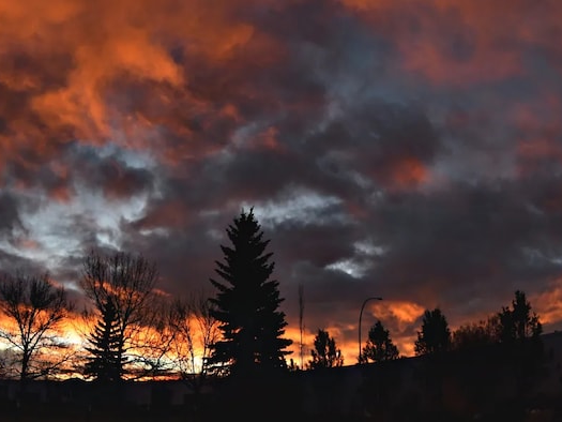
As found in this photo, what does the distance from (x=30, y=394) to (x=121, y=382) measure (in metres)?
16.8

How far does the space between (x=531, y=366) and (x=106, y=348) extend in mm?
42687

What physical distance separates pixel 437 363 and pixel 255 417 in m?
17.1

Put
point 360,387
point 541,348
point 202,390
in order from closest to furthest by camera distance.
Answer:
point 541,348, point 360,387, point 202,390

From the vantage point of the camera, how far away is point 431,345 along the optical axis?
5702 centimetres

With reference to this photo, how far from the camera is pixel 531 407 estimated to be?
35.4 metres

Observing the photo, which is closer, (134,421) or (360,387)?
(134,421)

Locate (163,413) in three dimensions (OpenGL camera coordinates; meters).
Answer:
(-9.70, -16.78, -51.07)

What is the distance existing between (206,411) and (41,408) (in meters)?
17.7

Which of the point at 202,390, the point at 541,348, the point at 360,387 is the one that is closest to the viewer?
the point at 541,348

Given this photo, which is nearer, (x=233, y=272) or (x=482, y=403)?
(x=482, y=403)

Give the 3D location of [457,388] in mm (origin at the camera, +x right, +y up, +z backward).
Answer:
(12680, -12736, -43271)

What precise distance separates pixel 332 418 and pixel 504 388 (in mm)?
12321

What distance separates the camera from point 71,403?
58182 mm

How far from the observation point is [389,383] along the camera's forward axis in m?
50.3

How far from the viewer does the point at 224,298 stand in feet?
184

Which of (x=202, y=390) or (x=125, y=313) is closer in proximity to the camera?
(x=125, y=313)

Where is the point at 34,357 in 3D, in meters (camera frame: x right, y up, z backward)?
(-25.31, -15.07, -64.33)

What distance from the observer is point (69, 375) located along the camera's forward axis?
68.1m

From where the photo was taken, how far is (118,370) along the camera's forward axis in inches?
2407

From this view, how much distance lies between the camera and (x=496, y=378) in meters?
41.9

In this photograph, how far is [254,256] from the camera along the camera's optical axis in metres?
57.5

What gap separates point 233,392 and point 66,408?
20.4 m
